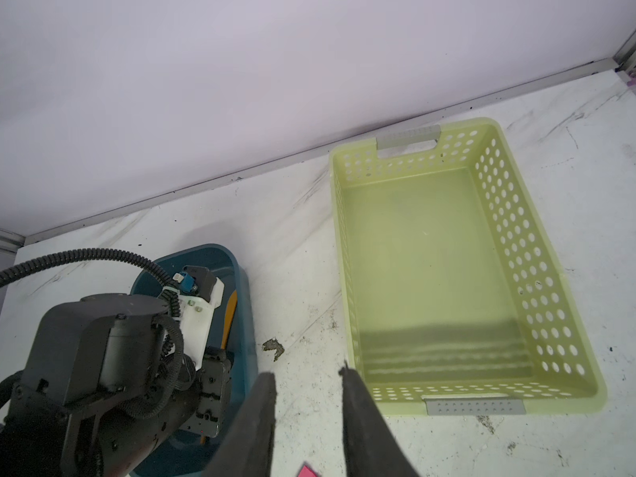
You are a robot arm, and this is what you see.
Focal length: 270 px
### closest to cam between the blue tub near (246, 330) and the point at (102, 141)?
the blue tub near (246, 330)

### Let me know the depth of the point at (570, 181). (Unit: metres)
0.380 meters

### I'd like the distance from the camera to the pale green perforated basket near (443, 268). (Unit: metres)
0.366 meters

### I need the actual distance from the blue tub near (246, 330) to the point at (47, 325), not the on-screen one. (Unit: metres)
0.199 meters

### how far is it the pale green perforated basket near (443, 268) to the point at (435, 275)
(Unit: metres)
0.014 meters

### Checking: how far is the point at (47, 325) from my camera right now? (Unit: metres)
0.149 meters

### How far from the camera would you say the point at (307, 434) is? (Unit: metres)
0.332 meters

